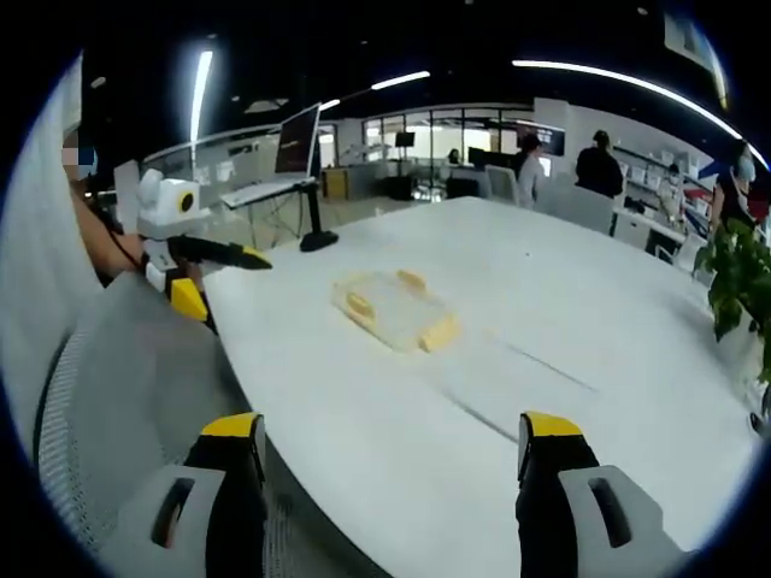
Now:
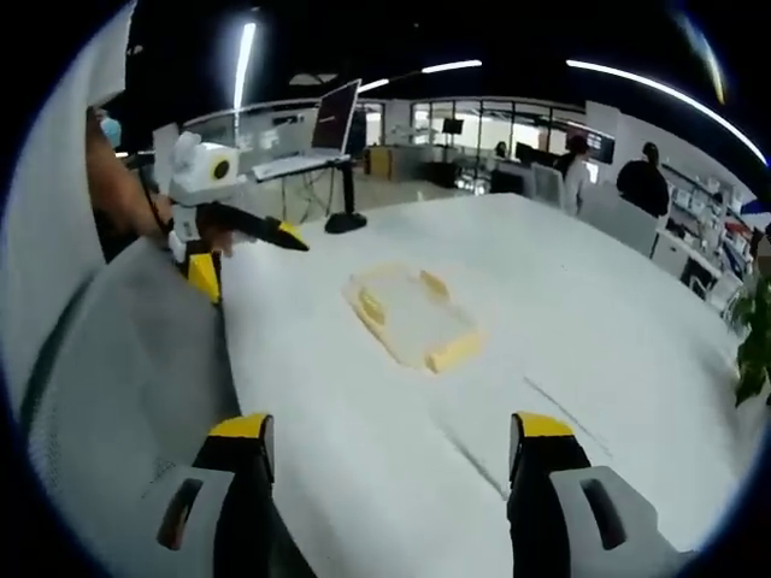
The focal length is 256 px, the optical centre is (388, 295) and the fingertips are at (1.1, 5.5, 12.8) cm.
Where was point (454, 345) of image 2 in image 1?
[440, 327]
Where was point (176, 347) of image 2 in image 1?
[173, 364]
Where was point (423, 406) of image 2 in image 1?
[423, 380]
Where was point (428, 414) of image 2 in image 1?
[429, 386]
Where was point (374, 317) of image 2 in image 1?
[364, 314]
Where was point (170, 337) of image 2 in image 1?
[165, 357]
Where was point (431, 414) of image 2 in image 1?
[432, 386]
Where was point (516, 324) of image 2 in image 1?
[491, 305]
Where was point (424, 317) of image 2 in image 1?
[408, 309]
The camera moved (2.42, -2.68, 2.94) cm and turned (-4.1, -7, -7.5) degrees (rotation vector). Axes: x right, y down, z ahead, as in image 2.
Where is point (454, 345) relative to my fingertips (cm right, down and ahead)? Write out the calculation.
In image 1: (440, 327)
Lens distortion: small
Without the rotation = (440, 327) rotated by (4.1, 7, 7.5) degrees = (469, 318)
Shift in y = 318 - 345 = -27 px
Pixels from centre = 318 - 295 = 23 px
Depth = (focal length × move down - pixels from centre × move ahead) / shift = (256 × (-2.68) - 23 × 2.94) / (-27) = (-686.08 - 67.62) / (-27) = -753.7 / (-27) = 27.9 cm
Right of the camera ≈ 7.5 cm
Down from the camera ≈ 5.6 cm
Offset = (right, down, depth) - fingertips = (7.5, 5.6, 27.9) - (1.1, 5.5, 12.8) = (6.4, 0.1, 15.1) cm
Between the fingers? no
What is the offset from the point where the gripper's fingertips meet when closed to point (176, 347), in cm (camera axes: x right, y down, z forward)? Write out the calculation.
In image 1: (173, 364)
Lens distortion: too large to triangulate
Estimated depth ≈ 20.3 cm
Right of the camera ≈ -23.0 cm
Down from the camera ≈ 5.7 cm
Offset = (right, down, depth) - fingertips = (-23.0, 5.7, 20.3) - (1.1, 5.5, 12.8) = (-24.1, 0.2, 7.5) cm
Between the fingers? no
